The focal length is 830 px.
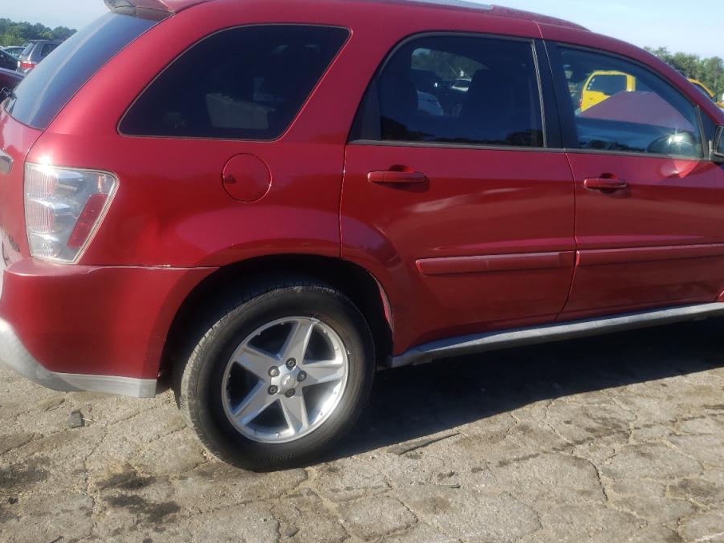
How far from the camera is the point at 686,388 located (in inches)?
173

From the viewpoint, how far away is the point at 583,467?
348cm

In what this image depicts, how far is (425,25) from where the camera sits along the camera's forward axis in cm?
347

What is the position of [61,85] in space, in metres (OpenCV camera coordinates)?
(-1.13, -0.70, 3.15)

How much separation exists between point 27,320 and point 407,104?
166 cm

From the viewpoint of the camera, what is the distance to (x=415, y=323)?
350cm

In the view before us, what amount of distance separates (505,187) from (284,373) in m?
1.21

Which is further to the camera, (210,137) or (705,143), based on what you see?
(705,143)

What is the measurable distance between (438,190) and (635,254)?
3.94ft

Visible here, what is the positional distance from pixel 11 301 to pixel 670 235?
2.98 metres

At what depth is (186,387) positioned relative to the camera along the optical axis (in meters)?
3.11

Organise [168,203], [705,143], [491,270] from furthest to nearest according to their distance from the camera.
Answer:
[705,143]
[491,270]
[168,203]

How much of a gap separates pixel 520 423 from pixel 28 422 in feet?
7.16

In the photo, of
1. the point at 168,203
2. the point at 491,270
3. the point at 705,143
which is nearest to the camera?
the point at 168,203

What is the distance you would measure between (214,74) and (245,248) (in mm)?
661

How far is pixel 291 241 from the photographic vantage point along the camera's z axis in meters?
3.08

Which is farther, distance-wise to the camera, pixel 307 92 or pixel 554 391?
pixel 554 391

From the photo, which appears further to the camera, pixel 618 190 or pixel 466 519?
pixel 618 190

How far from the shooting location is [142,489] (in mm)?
3188

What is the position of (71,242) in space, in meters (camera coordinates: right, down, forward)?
(-1.00, -0.10, 2.90)

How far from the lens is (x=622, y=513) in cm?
314

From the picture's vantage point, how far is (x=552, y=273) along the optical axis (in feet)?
12.3

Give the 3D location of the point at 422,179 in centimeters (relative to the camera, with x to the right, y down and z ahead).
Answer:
(25, -37, 333)
